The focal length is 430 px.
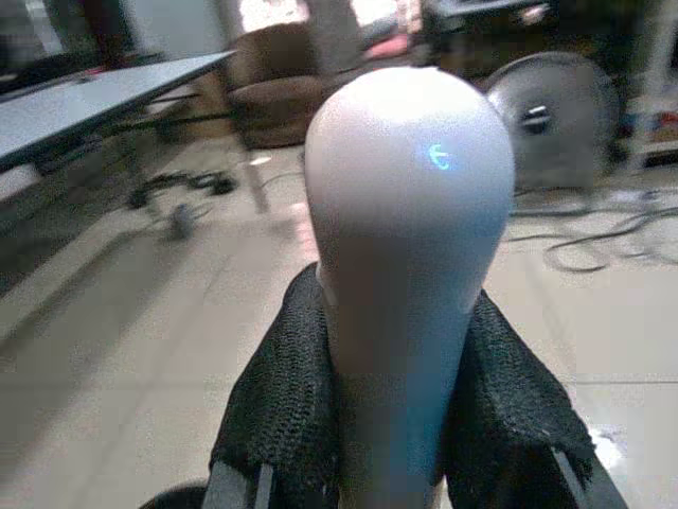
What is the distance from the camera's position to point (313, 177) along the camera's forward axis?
0.061 meters

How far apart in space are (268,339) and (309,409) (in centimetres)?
1.5

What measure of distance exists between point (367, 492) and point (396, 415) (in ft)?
0.071

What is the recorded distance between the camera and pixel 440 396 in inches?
2.42

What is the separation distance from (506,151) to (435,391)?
1.40 inches

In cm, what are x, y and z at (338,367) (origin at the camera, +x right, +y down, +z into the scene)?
(-0.1, 1.6, 6.2)

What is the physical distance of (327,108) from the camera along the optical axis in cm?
6.5

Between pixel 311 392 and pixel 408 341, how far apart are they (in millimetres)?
15

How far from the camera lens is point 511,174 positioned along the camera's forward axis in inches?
2.39

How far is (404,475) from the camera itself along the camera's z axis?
0.231ft

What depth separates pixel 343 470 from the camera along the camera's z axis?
7.3cm

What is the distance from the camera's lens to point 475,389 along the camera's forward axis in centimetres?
6.1

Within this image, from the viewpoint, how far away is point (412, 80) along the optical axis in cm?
6.2

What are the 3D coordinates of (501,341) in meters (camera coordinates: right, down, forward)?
(0.024, 0.013, 0.064)

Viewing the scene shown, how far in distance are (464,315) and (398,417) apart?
18mm

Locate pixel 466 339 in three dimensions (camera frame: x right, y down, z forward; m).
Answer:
(0.019, 0.013, 0.066)

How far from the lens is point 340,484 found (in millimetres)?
76
